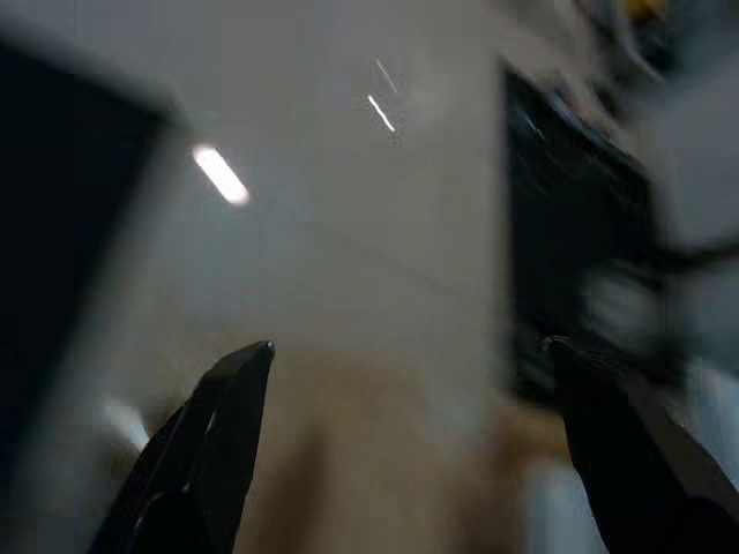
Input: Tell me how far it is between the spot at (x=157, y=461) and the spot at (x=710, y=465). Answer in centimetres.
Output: 8.0
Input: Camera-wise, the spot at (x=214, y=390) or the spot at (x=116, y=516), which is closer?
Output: spot at (x=116, y=516)
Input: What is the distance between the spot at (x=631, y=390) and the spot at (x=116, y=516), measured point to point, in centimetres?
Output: 8.1
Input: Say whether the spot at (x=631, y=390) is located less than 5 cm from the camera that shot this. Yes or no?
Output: No.
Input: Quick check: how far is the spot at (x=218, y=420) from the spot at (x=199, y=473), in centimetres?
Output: 1.0
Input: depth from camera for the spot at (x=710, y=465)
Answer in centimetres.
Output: 6.7
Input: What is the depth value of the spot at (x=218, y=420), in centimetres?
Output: 7.6
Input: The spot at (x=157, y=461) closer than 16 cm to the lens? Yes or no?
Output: Yes.
